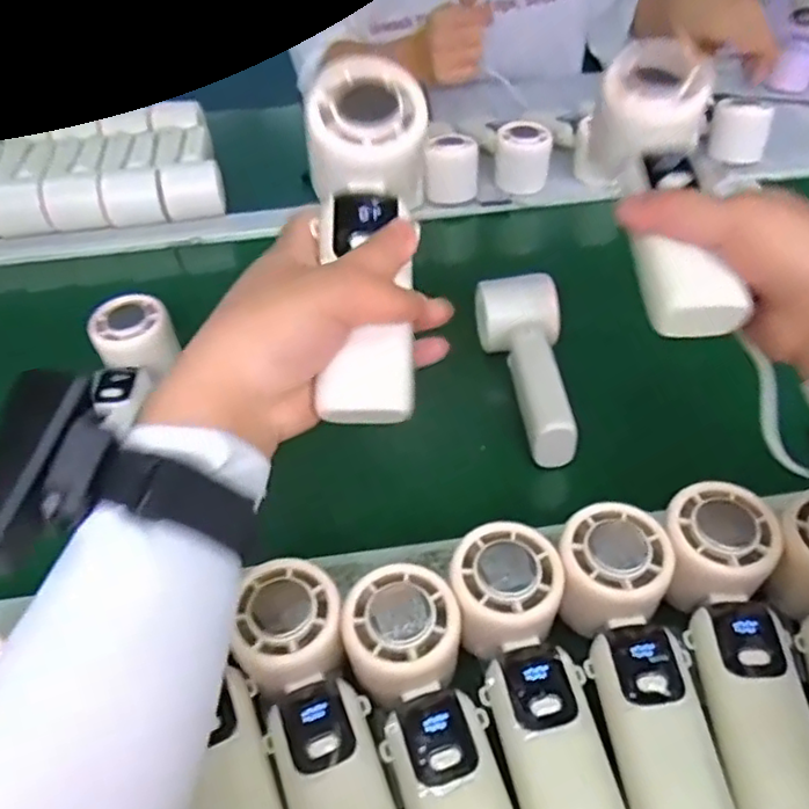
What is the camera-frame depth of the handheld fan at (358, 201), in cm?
33.4
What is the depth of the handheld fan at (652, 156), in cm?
36.6
